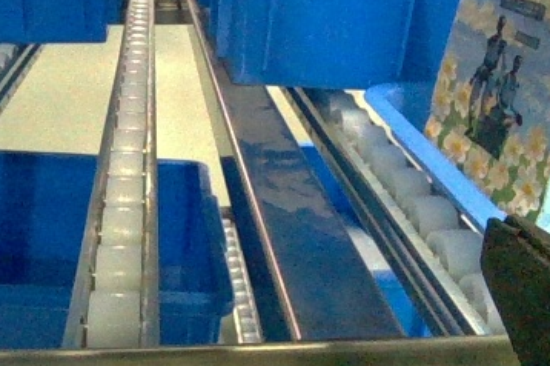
How far is the bag at (530, 62) displaced sideways from the gripper fingers? Answer in centimetres. 15.5 to the right
How far ahead of the fingertips is the bag at (530, 62), measured along the gripper's pointing direction? Answer in centimetres. Leave out the unit. 18.4
